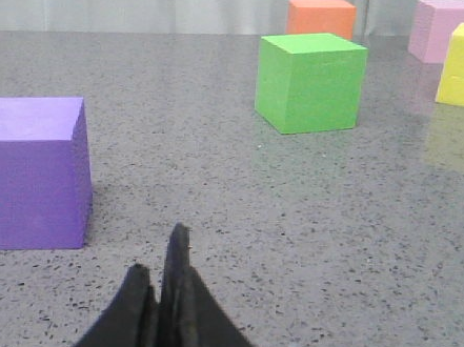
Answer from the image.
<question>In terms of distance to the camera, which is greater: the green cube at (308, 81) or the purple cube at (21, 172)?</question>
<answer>green cube</answer>
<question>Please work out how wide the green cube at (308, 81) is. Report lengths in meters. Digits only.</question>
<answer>0.081</answer>
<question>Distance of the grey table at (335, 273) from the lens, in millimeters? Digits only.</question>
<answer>241</answer>
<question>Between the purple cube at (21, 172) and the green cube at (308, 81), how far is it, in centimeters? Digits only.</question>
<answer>23.1</answer>
